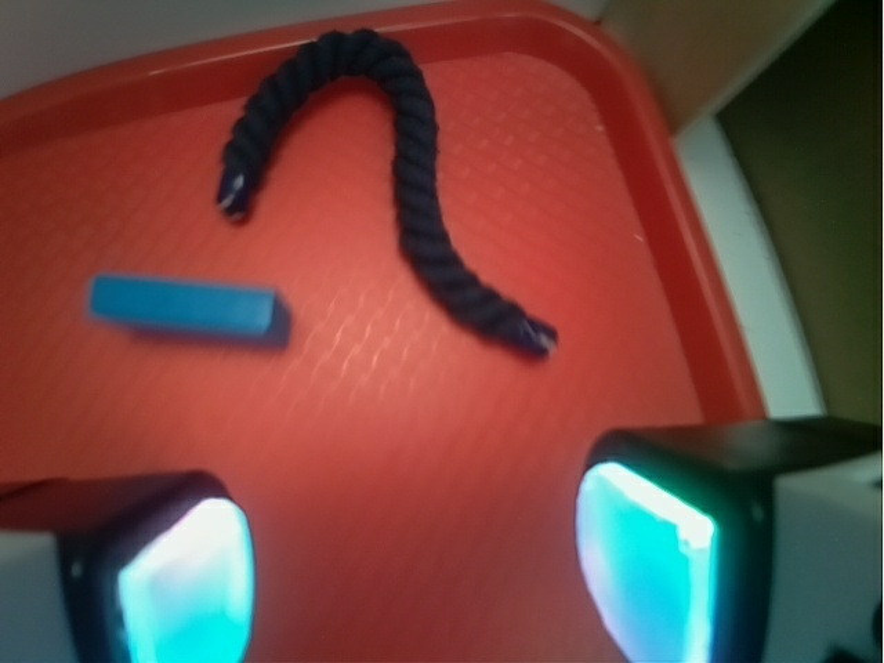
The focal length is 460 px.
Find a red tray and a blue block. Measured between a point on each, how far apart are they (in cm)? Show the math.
Red tray: pixel (401, 456), depth ≈ 16.5 cm
Blue block: pixel (152, 304), depth ≈ 13.9 cm
Offset in the image plane ≈ 9.3 cm
Depth offset = 16.5 − 13.9 = 2.6 cm
Total distance = √(offset in the image plane² + depth offset²) = √(9.3² + 2.6²) = 9.7 cm
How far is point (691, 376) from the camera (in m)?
0.179
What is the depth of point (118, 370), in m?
0.160
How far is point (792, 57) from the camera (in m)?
0.158
